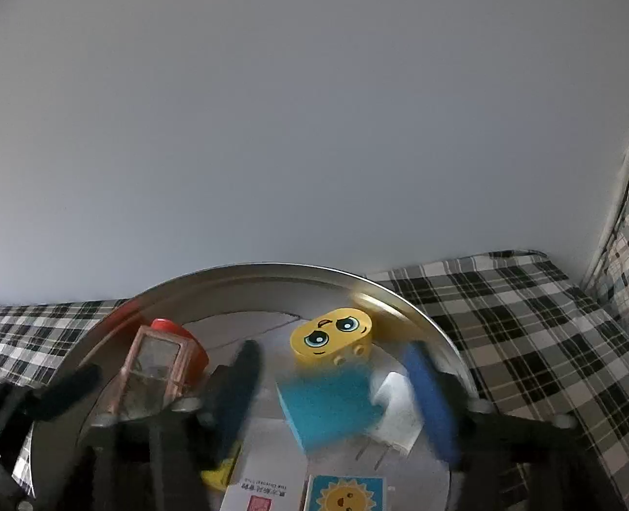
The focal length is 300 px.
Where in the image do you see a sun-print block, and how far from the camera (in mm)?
[344, 508], 93 mm

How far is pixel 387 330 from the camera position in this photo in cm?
20.1

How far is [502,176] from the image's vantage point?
28.5 cm

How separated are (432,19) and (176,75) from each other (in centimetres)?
25.0

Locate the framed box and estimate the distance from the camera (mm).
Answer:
(154, 377), 135 mm

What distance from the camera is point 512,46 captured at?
21.0cm

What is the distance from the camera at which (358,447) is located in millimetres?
136

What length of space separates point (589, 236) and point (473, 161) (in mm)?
278

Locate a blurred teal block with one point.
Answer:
(329,406)

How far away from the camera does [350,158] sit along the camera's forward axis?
10.88 inches

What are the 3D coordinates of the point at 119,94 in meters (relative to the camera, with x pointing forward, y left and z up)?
(0.226, 0.202, 0.166)

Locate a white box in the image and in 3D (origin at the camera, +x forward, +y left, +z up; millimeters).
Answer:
[266, 493], at (107, 25, -111)

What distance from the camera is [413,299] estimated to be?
0.283 m

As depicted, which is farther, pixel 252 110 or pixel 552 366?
pixel 252 110

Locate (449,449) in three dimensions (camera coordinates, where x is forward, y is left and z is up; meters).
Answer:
(0.057, -0.033, -0.048)

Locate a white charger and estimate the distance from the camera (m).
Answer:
(397, 420), 0.142 m

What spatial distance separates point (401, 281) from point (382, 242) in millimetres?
47

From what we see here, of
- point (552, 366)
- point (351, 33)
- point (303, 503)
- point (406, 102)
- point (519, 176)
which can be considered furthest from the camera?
point (519, 176)

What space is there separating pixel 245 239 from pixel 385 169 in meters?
0.161

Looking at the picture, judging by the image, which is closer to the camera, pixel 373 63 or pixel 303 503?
pixel 303 503

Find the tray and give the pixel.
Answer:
(280,270)

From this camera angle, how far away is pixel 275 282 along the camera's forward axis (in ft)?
0.780

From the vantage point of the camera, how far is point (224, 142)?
0.263 meters
